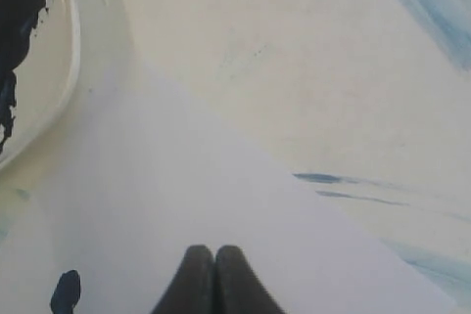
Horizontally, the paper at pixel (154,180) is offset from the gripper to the left.
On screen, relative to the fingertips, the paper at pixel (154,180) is higher.
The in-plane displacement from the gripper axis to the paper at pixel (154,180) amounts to 2.6 cm to the left and 2.4 cm down.
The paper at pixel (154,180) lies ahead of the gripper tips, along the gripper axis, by 12.4 cm.
